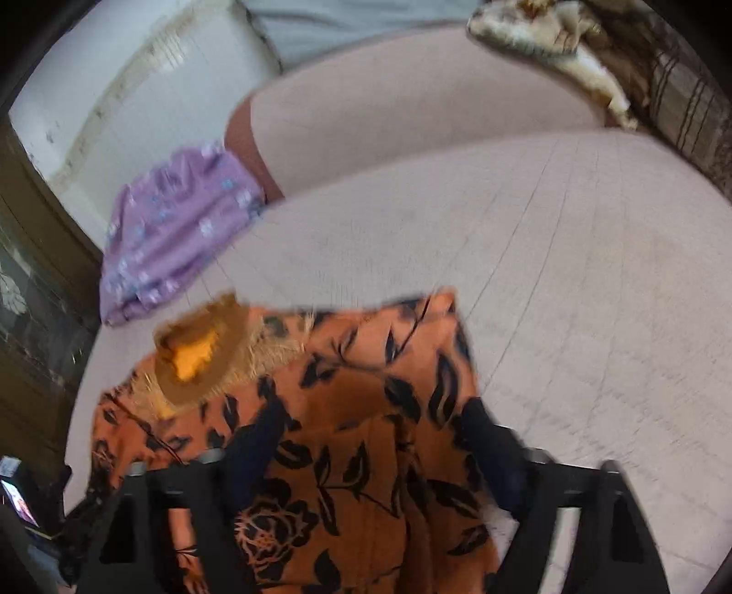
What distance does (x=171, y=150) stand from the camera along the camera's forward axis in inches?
22.44

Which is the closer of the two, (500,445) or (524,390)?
(500,445)

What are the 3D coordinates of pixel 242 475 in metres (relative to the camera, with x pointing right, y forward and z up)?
(-0.039, 0.069, -0.047)

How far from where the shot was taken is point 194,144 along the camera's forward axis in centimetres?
57.7

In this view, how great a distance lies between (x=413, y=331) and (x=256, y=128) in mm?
455

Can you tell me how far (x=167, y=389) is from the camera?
0.234 meters

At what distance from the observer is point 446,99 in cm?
31.4

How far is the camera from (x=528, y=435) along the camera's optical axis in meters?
0.127

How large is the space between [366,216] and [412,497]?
0.270 m

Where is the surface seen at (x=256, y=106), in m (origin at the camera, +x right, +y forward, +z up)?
(-0.204, 0.362, 0.384)

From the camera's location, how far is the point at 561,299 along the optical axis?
0.530 feet

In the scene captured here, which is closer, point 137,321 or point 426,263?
point 426,263

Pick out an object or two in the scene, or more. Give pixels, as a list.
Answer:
- patterned cloth (572, 50)

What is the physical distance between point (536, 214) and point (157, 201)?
0.584 m

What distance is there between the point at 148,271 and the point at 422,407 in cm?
46.2

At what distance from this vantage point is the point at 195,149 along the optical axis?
378 mm

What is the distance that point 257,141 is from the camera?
1.236ft

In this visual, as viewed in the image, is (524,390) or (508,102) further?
(508,102)
